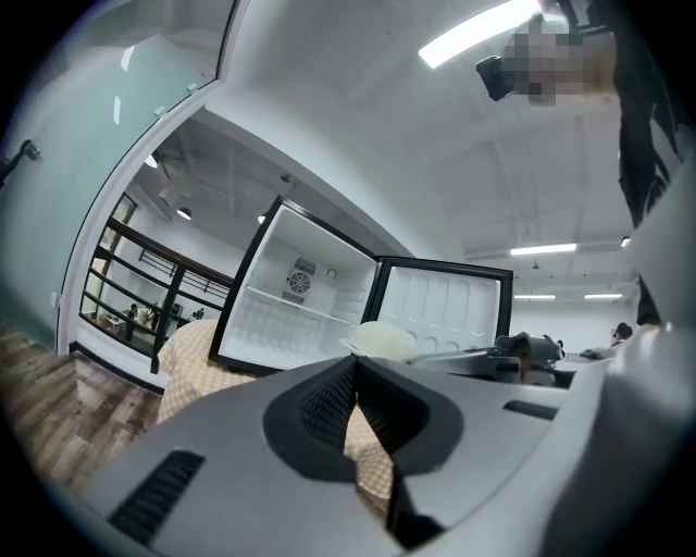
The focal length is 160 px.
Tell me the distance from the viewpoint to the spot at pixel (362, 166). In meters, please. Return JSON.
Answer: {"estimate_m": 1.88}
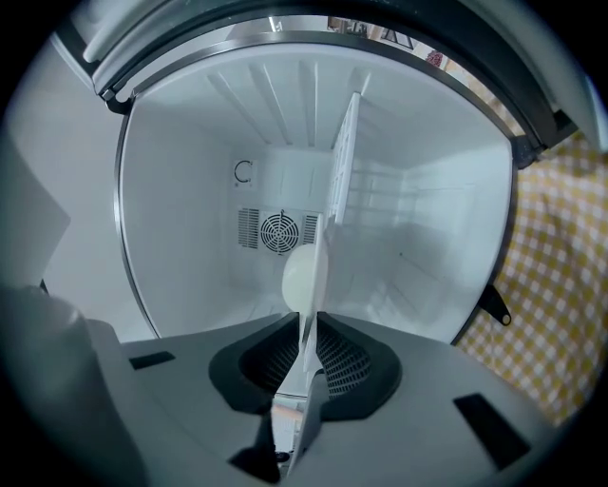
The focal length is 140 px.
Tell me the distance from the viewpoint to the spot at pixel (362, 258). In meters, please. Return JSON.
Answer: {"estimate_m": 0.30}
